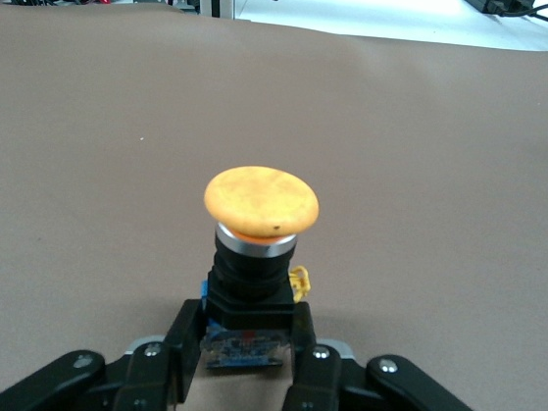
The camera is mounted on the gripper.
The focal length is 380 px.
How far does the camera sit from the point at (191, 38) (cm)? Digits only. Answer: 45.5
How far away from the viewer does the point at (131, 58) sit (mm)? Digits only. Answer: 399
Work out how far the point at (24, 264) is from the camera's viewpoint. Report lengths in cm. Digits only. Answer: 19.0
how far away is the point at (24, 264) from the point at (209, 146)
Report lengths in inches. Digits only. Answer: 5.6
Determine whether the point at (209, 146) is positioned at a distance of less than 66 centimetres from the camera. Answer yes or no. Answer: Yes.
